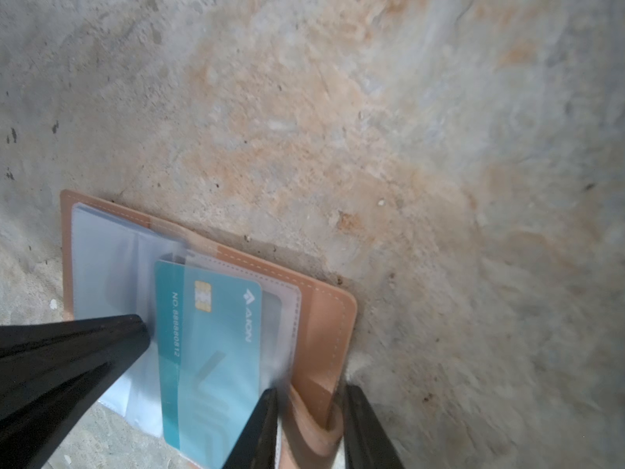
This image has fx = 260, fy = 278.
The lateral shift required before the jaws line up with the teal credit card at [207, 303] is 4.5 centimeters left.
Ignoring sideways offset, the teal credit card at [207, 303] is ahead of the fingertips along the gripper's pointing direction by 2.7 centimeters.
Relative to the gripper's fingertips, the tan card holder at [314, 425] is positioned 0.0 centimeters right, 0.9 centimeters down and 0.4 centimeters back.
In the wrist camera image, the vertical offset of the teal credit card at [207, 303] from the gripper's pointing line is 1.9 centimeters up.
